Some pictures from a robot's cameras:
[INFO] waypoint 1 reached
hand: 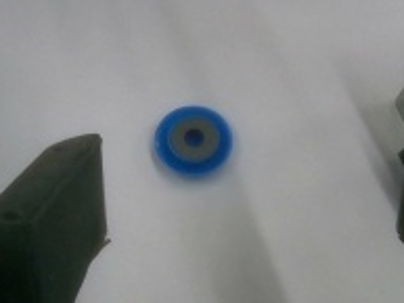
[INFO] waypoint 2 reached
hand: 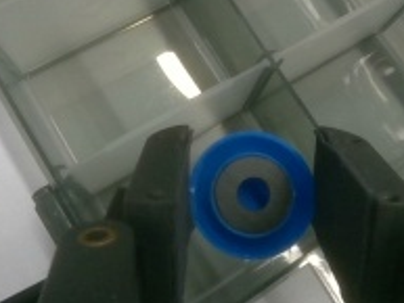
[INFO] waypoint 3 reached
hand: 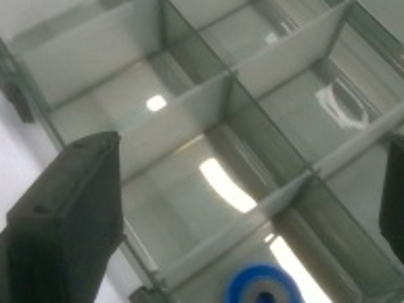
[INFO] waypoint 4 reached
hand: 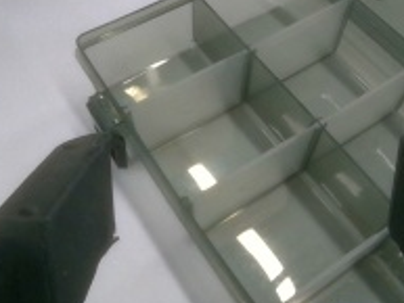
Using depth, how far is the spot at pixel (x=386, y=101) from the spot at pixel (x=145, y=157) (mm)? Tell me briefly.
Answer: Roughly 118 millimetres.
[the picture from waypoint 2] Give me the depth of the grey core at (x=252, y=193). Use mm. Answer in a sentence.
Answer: The grey core at (x=252, y=193) sits about 91 millimetres away.
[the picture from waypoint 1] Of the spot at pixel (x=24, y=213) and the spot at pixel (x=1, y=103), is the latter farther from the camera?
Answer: Yes.
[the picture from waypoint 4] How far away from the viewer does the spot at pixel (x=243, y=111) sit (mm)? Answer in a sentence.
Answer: The camera is 236 millimetres from the spot at pixel (x=243, y=111).
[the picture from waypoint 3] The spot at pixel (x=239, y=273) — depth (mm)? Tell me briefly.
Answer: Roughly 176 millimetres from the viewpoint.
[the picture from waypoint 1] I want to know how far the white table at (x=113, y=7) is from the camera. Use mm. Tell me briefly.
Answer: Somewhere near 205 millimetres.
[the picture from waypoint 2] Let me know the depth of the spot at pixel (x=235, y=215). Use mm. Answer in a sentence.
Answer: I'd say 88 millimetres.
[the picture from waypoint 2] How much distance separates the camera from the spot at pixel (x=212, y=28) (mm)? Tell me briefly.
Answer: Around 153 millimetres.
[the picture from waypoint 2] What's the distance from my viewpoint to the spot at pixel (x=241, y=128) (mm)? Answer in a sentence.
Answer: It's about 160 millimetres away.
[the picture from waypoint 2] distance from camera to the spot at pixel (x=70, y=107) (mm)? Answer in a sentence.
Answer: It's about 158 millimetres away.
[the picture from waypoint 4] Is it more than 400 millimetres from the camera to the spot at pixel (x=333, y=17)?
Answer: No.
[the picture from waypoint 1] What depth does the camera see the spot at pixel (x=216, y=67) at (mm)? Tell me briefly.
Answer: 193 millimetres.
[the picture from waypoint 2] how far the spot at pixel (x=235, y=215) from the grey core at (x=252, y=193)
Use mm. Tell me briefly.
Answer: ~6 millimetres
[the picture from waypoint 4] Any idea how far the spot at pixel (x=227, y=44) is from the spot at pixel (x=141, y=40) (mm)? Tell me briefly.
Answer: 44 millimetres
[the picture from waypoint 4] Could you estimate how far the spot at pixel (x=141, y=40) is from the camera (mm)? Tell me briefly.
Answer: Roughly 229 millimetres from the viewpoint.
